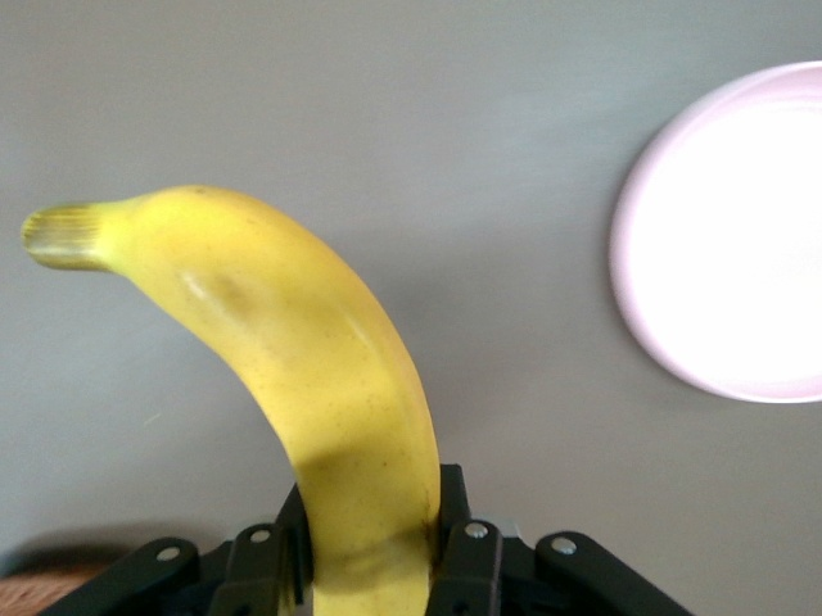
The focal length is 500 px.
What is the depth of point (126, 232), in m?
0.12
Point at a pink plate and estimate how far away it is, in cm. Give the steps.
Position in the image: (717, 230)
Edges: (716, 91), (716, 393)
Size in pixels = 393 - 91 = 302 px
Actual size ≈ 18.6 cm
Depth = focal length × actual size / size in pixels = 500 × 18.6 / 302 = 30.8 cm
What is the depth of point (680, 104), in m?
0.31
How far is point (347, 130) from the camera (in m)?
0.34
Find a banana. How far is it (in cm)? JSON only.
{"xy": [221, 259], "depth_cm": 11.2}
